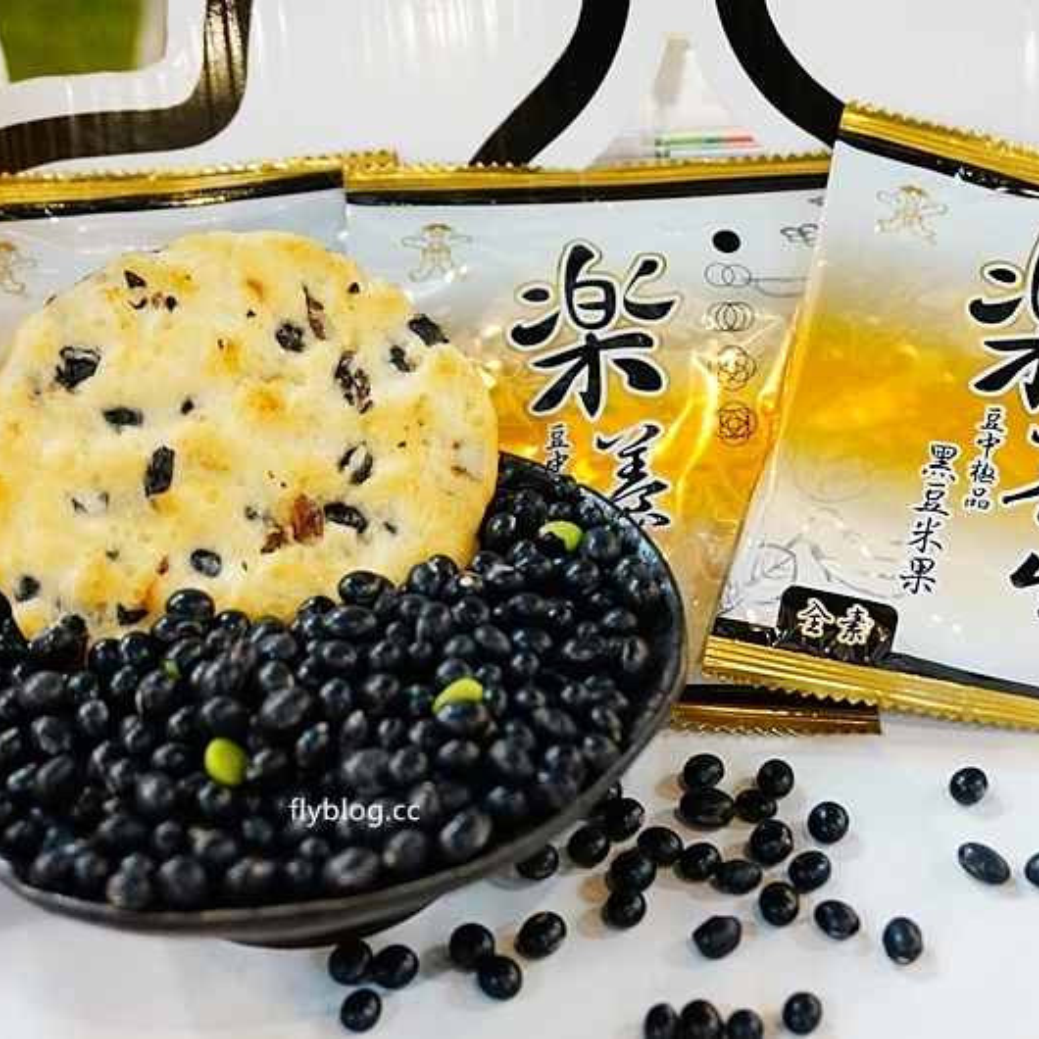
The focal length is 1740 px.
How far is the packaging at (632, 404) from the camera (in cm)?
39.1
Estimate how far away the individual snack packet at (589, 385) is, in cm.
39.1
